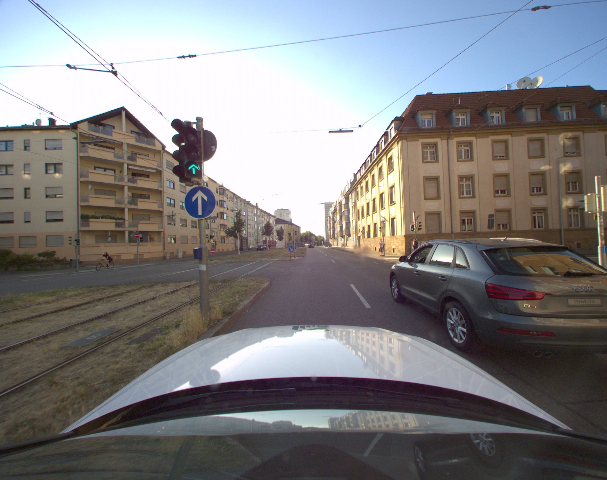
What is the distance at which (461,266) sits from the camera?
10.9 feet

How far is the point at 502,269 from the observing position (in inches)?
108

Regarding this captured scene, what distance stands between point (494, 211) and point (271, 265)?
2152 centimetres

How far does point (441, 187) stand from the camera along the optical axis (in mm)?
21737

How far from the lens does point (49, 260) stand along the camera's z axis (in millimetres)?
23445

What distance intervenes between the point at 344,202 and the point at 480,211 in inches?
1231

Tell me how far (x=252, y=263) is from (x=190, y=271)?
4.69 metres

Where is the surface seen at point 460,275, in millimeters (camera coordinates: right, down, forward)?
(2127, 510, 3163)

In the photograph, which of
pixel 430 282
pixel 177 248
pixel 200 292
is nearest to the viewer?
pixel 430 282

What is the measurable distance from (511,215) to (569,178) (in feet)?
21.8

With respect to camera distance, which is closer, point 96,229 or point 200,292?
point 200,292

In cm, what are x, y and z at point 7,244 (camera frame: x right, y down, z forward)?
(-3461, 63, 2618)

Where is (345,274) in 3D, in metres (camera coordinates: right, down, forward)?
(1.78, 1.65, 10.63)

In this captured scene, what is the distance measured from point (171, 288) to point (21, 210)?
33.7 meters

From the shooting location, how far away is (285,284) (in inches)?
327

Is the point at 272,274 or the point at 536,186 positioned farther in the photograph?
the point at 536,186

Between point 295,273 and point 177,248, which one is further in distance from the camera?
point 177,248

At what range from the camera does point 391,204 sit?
80.7 feet

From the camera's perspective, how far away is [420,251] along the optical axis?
480cm

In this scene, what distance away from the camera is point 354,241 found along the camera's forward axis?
1753 inches

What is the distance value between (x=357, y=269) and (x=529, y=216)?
68.2ft

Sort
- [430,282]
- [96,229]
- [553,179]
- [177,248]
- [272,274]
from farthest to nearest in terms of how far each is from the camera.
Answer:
[177,248] → [96,229] → [553,179] → [272,274] → [430,282]

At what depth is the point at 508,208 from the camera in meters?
21.5
